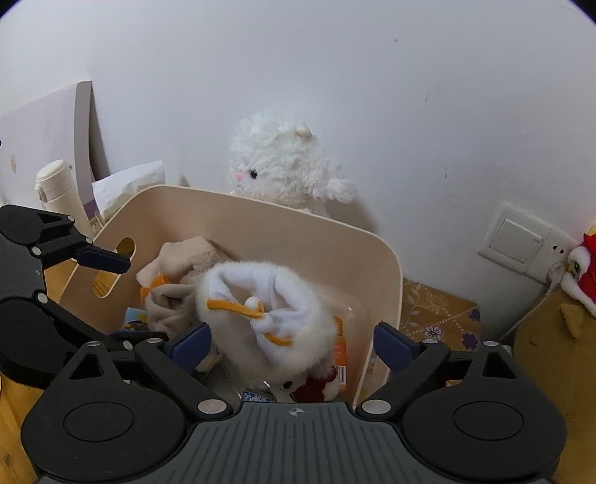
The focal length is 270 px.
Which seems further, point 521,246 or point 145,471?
point 521,246

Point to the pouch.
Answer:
[276, 313]

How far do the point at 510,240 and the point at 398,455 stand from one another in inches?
13.63

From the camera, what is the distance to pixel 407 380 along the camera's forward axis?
0.218 feet

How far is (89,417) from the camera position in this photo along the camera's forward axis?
0.043 metres

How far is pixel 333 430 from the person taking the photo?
0.050 metres

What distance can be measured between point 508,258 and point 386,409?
35.1 cm

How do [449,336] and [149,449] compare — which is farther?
[449,336]

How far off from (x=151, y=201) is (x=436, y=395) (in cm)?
29.6

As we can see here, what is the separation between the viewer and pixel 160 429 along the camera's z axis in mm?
46

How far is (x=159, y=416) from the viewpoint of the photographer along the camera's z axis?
49 mm

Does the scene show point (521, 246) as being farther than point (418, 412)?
Yes

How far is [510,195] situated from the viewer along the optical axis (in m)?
0.237

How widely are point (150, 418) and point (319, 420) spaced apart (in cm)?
3.7

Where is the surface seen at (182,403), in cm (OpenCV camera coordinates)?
(-2.7, 3.4, 5.8)

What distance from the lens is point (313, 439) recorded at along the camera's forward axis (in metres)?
0.047

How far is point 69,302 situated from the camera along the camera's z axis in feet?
0.650

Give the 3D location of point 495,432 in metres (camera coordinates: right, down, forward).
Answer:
(0.043, 0.036, 0.039)
